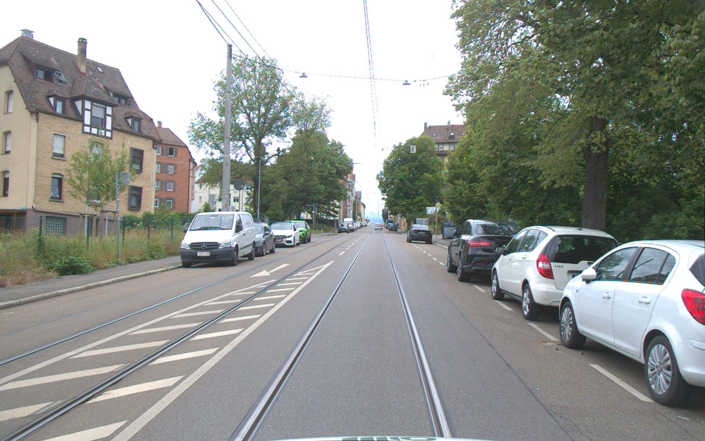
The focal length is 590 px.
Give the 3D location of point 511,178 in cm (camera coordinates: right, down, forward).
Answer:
(707, -169, 2732)

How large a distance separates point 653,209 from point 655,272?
23.2m

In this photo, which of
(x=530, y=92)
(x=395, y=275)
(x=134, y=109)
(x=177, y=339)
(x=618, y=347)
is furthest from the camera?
(x=134, y=109)

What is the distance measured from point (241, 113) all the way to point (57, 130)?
24.6 meters

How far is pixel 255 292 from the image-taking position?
12542mm

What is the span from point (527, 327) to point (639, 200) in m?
20.0

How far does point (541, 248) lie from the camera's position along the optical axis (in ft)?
34.0

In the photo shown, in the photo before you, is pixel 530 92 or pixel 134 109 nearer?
pixel 530 92

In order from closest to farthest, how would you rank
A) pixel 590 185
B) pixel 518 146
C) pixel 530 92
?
pixel 530 92 → pixel 590 185 → pixel 518 146

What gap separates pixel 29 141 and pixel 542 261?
146 ft

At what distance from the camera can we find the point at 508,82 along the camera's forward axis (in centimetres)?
1713

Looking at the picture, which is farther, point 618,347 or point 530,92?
point 530,92

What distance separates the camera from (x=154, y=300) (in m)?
11.3

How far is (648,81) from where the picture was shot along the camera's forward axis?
1055 cm

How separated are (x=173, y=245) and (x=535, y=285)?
62.0 feet

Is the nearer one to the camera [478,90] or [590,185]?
[478,90]

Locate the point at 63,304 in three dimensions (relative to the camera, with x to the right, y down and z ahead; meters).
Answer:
(-5.53, 1.57, 11.12)

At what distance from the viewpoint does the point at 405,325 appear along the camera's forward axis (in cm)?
874

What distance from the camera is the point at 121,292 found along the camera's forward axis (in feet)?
42.0

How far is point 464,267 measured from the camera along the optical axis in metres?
16.1

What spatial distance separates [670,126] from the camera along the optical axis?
10.8 m

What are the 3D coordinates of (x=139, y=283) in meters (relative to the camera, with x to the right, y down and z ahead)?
(-5.45, 1.58, 14.80)

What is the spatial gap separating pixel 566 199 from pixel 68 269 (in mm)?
23515
